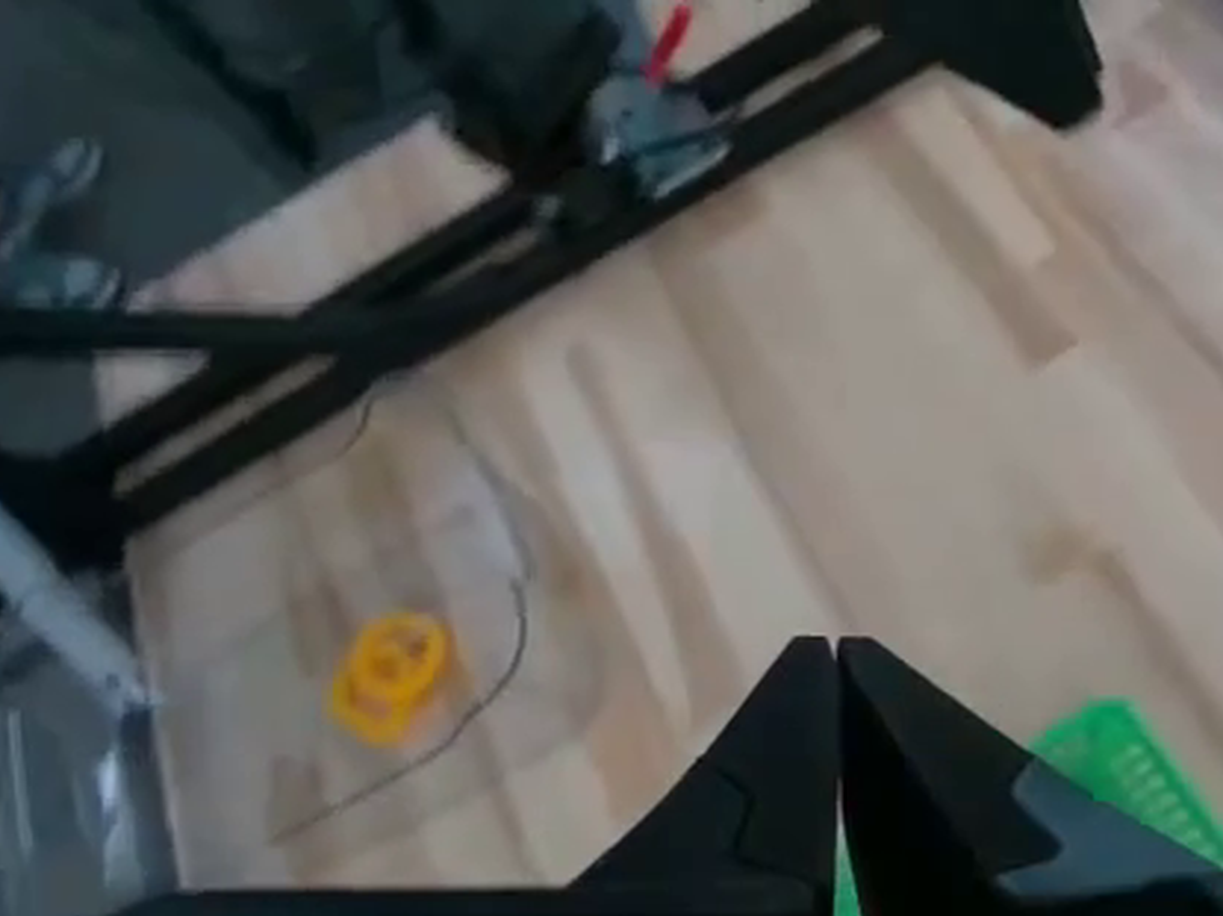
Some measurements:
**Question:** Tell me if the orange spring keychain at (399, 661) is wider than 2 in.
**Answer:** yes

